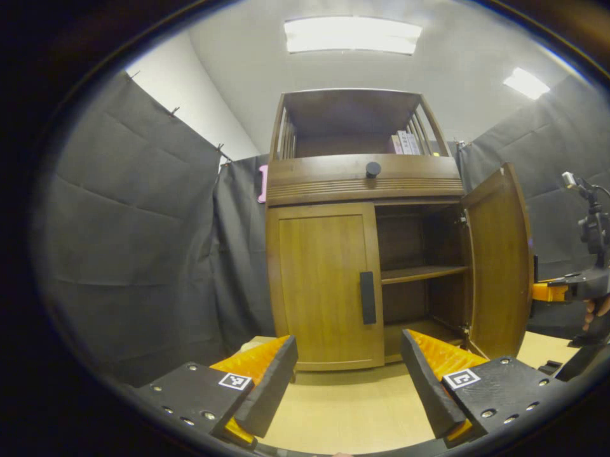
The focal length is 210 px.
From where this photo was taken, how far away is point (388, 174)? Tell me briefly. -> Along the camera's viewing axis, point (388, 174) is 527 mm out.
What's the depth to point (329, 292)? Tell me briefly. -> In camera coordinates, point (329, 292) has a depth of 502 mm.
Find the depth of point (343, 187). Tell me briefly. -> The depth of point (343, 187) is 542 mm.
